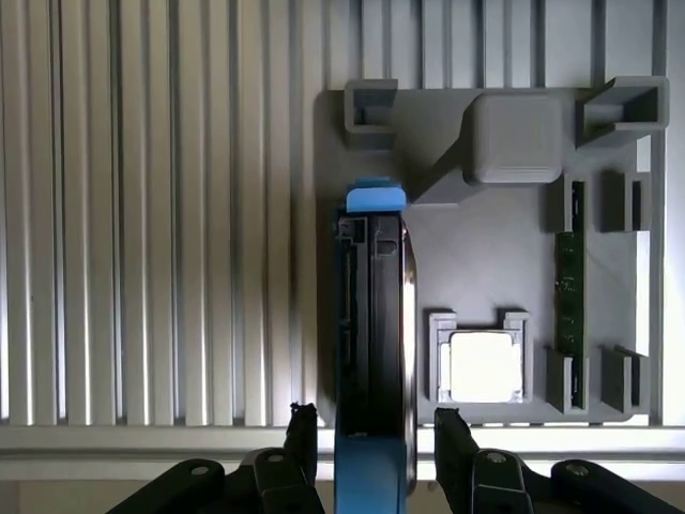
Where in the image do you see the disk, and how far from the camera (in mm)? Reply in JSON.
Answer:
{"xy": [375, 342], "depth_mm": 125}

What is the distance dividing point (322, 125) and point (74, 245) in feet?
0.606

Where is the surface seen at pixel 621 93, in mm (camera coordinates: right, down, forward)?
(162, -97, 241)

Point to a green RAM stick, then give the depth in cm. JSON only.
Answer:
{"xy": [568, 281], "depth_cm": 25.8}

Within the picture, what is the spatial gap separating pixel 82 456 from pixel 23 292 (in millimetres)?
119

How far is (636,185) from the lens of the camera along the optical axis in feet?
0.813

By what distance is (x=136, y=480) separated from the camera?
28.5 cm

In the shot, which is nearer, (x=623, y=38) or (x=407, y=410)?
(x=407, y=410)

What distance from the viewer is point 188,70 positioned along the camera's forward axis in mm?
276

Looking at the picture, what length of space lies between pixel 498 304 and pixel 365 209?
0.185 meters

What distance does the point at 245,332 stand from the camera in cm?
28.1

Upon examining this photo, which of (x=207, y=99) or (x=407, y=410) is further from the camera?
(x=207, y=99)

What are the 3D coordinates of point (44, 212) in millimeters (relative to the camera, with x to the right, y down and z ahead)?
(-200, -33, 281)

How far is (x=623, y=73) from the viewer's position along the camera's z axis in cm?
27.0

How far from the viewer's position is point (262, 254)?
0.913 feet

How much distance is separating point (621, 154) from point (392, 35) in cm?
16.6

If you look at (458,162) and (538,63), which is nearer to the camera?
(458,162)

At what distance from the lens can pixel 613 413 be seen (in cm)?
26.7

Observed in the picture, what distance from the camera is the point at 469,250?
270 millimetres
